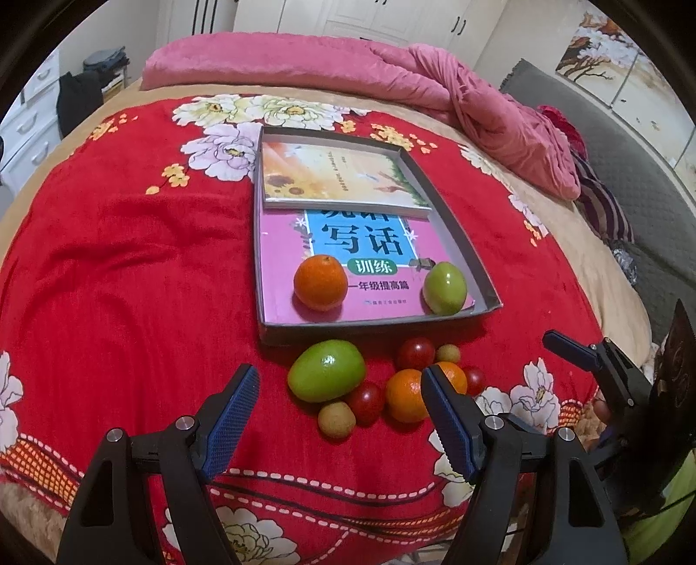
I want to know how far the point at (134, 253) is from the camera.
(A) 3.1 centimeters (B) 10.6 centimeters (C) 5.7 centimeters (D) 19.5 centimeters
D
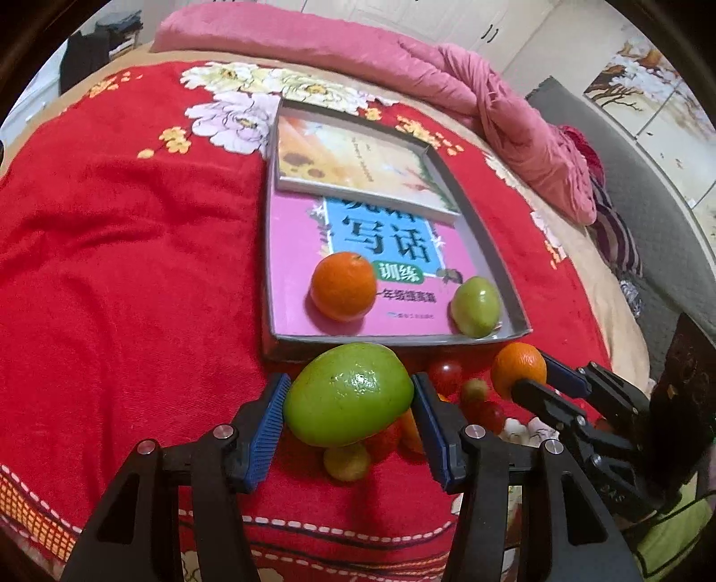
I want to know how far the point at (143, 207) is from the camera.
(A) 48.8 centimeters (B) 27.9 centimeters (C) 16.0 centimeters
C
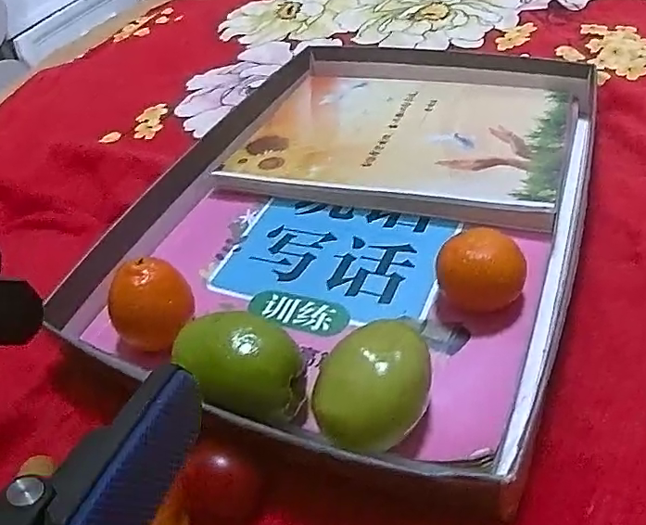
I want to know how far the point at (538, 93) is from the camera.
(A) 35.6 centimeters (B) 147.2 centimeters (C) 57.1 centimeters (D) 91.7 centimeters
A
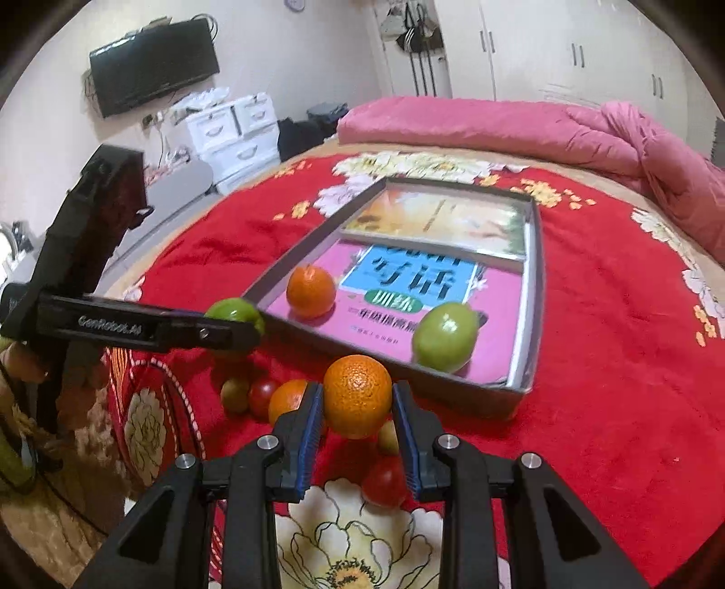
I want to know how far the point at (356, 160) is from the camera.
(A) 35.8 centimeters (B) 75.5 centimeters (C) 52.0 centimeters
C
